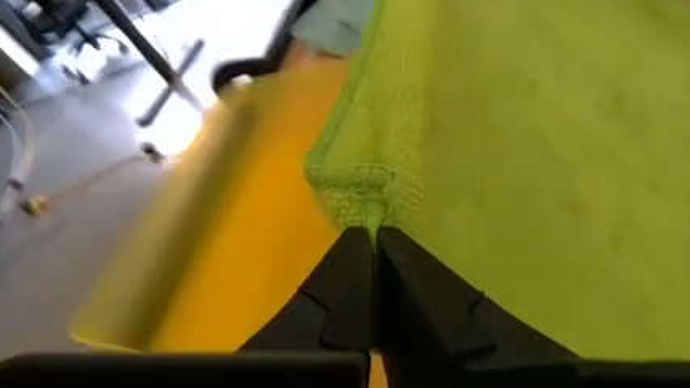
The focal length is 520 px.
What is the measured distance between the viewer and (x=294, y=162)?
0.467 meters

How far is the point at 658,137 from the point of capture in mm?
264

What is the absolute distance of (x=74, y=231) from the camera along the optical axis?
2.445m

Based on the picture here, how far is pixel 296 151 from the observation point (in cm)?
47.7

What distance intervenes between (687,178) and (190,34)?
351.8cm

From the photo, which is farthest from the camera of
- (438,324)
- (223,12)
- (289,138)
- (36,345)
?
(223,12)

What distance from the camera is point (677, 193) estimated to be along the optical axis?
24.7 centimetres

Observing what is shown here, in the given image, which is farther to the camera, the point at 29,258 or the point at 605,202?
the point at 29,258

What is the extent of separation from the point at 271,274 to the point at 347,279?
1.048ft

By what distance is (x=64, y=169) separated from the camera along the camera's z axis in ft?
9.724

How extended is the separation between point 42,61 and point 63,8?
237.5 centimetres

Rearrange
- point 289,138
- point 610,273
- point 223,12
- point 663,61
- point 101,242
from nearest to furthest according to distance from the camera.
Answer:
point 610,273 → point 663,61 → point 289,138 → point 101,242 → point 223,12

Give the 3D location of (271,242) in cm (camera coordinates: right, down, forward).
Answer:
(-5.8, 3.8, 41.3)

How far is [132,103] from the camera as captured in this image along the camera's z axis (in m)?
3.125

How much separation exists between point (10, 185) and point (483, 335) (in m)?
3.716

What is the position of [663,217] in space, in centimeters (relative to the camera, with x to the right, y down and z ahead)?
(14.3, 1.0, 23.9)

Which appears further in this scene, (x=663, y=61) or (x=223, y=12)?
(x=223, y=12)

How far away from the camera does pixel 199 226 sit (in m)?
0.450

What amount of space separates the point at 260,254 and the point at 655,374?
0.386 meters

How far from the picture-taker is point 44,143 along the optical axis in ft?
11.110

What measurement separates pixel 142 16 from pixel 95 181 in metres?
2.011

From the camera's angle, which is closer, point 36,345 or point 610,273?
point 610,273

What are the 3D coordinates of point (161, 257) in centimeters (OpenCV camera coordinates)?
(-14.7, 5.0, 41.3)
